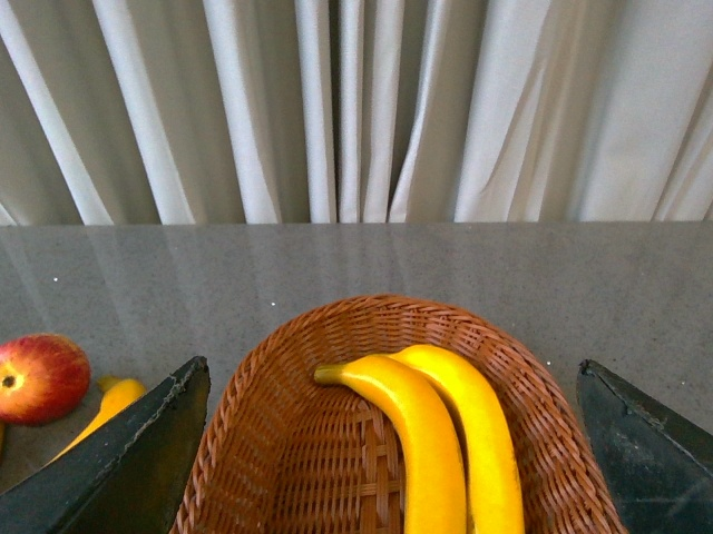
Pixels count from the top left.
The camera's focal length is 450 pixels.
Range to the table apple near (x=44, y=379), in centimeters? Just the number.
35.2
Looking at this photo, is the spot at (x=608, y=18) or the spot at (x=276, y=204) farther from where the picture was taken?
spot at (x=276, y=204)
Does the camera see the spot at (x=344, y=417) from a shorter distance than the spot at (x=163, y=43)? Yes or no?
Yes.
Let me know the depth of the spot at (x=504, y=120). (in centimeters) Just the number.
55.2
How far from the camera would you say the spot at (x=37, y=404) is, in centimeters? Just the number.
35.3
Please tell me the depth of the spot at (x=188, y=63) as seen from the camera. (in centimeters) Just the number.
58.4
